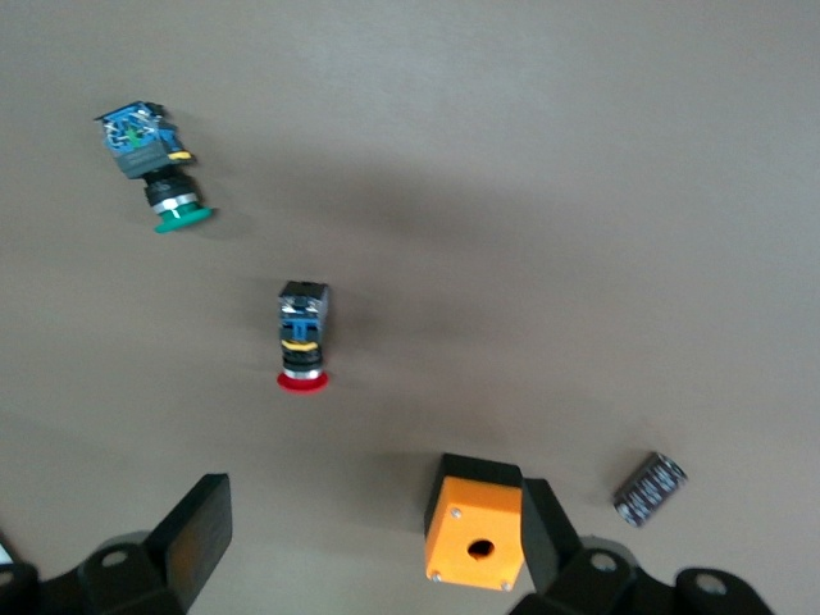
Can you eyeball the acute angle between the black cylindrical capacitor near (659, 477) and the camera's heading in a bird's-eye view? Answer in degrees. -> 39°
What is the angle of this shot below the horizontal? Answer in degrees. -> 69°
